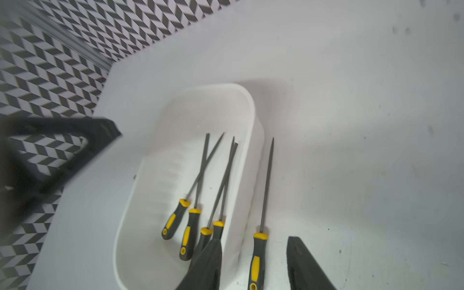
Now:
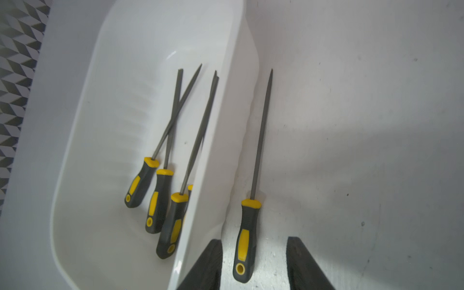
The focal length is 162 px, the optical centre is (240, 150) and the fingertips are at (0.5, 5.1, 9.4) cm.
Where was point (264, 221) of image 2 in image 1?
[270, 250]
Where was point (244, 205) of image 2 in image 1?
[256, 237]
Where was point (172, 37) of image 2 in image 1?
[204, 113]
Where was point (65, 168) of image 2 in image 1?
[128, 207]
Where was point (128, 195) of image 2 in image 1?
[165, 229]
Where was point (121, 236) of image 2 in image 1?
[158, 263]
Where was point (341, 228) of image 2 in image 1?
[325, 254]
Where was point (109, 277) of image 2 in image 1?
out of view
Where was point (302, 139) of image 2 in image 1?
[295, 188]
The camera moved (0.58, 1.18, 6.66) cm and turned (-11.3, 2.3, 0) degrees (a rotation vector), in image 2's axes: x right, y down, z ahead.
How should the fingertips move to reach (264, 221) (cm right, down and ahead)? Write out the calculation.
Match in image 1: (270, 250)
Lens distortion: small, but non-square pixels can throw off triangulation
Estimated depth ~ 13.8 cm
Right of the camera ~ 2.0 cm
Down from the camera ~ 5.7 cm
Offset = (right, down, depth) - fingertips = (2.0, 5.7, 13.8) - (0.5, 5.1, 9.4) = (1.5, 0.6, 4.4) cm
Between the fingers? no
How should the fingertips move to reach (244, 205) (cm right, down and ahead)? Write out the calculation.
Match in image 1: (256, 237)
Lens distortion: small
Without the rotation = (256, 237) rotated by (11.3, -2.3, 0) degrees = (248, 199)
Parallax in y = 199 - 205 = -6 px, too small to triangulate
Estimated depth ~ 13.2 cm
Right of the camera ~ 0.3 cm
Down from the camera ~ 4.2 cm
Offset = (right, down, depth) - fingertips = (0.3, 4.2, 13.2) - (0.5, 5.1, 9.4) = (-0.2, -0.9, 3.8) cm
Between the fingers? no
